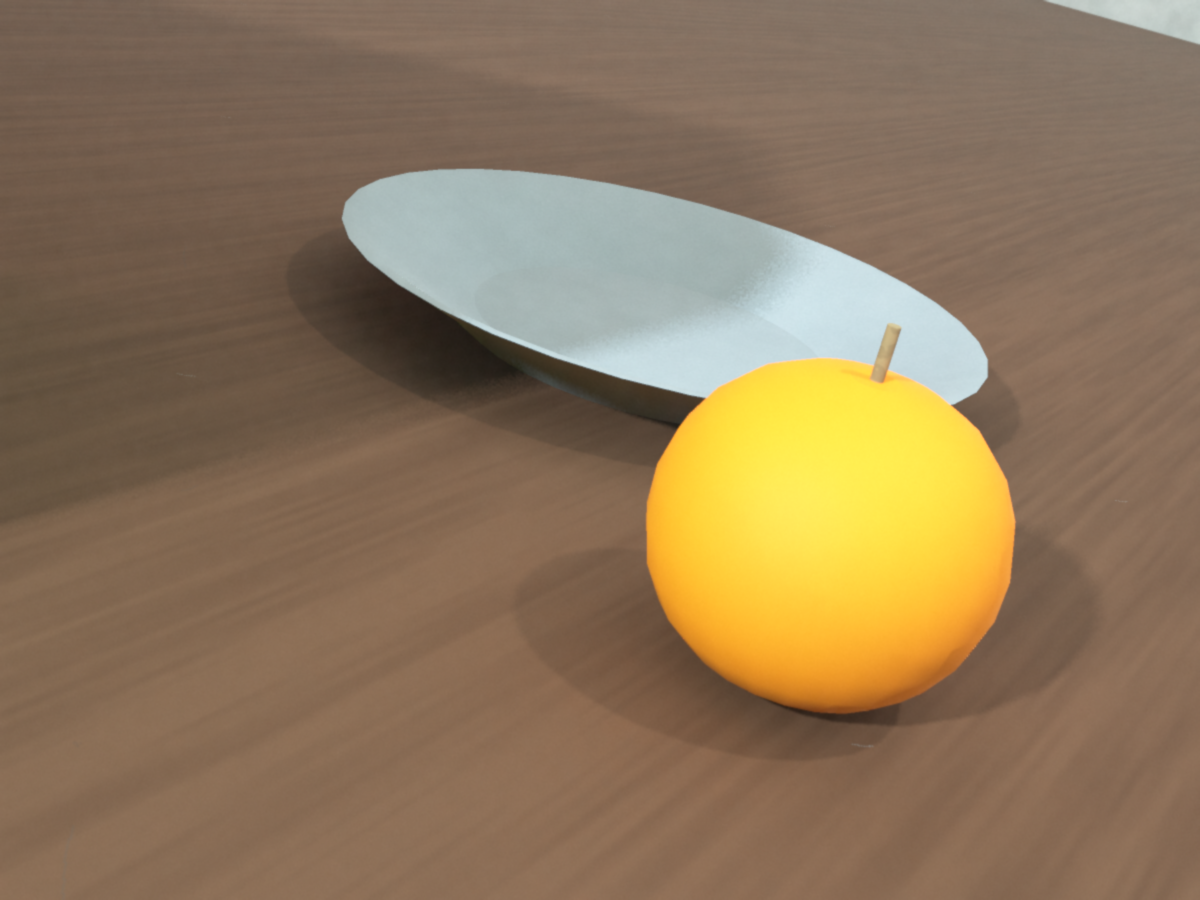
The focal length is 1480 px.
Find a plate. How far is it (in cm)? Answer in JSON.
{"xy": [642, 288], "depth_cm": 46.5}
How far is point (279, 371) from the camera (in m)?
0.352
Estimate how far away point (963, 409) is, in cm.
44.2
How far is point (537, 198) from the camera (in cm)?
48.3
